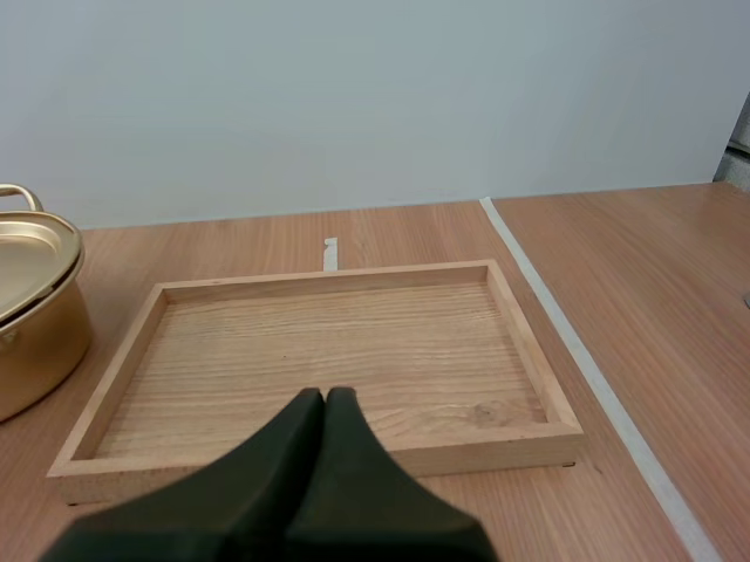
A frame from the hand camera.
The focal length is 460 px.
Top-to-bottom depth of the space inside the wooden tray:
16mm
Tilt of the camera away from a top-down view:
55°
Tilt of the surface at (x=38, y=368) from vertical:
11°
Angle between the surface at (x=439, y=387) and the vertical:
90°
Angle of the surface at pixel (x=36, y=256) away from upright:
85°
